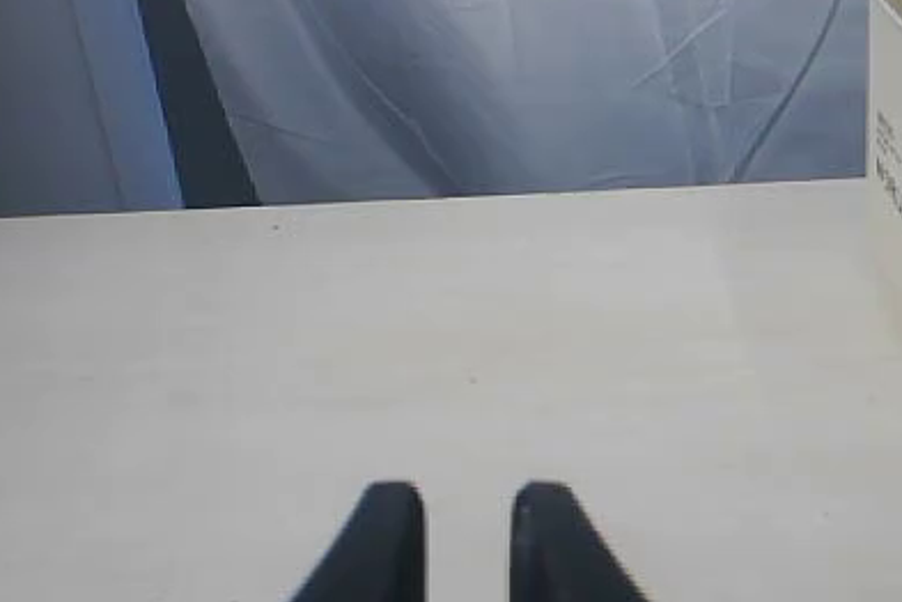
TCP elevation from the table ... 19.6 cm
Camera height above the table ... 27.8 cm
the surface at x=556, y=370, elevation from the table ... 0.0 cm
